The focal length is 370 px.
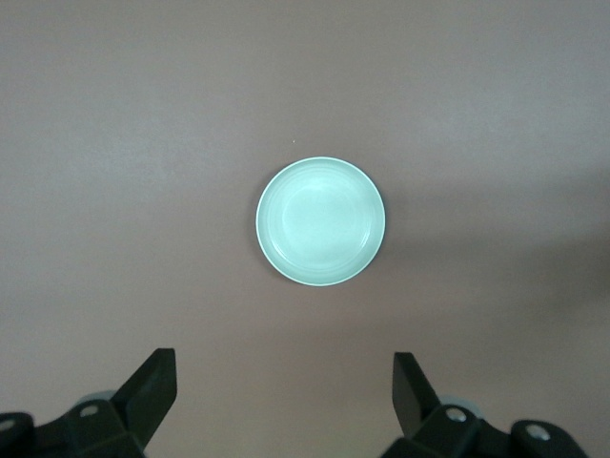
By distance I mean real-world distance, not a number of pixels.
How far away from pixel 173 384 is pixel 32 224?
20.80 inches

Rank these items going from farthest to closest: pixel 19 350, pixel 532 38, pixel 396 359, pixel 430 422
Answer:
pixel 19 350 > pixel 532 38 > pixel 396 359 > pixel 430 422

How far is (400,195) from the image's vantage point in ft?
1.740

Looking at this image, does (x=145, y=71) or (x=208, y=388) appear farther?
(x=208, y=388)

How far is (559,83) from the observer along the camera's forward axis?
507mm

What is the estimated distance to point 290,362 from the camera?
567 mm

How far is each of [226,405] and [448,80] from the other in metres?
0.579

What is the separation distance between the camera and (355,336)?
562mm

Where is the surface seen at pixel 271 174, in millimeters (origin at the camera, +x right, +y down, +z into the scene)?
(-52, -85, 527)

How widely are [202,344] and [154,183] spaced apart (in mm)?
249

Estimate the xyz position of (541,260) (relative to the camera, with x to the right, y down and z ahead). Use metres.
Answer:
(0.347, 0.040, 0.545)

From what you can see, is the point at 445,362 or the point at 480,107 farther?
the point at 445,362

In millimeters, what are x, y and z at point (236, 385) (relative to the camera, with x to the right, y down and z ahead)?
(-110, 233, 570)

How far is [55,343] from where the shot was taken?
0.563 metres

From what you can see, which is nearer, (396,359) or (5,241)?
(396,359)

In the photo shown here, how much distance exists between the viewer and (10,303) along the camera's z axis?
553 millimetres

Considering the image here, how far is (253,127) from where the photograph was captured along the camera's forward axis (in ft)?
1.690

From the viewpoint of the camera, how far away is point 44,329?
0.559 m

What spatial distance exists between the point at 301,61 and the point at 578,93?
0.384 metres

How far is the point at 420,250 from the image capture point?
0.541 metres

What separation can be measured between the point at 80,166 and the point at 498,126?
0.592 m

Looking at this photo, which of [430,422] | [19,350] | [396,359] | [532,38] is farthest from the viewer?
[19,350]

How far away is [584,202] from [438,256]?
0.730 ft
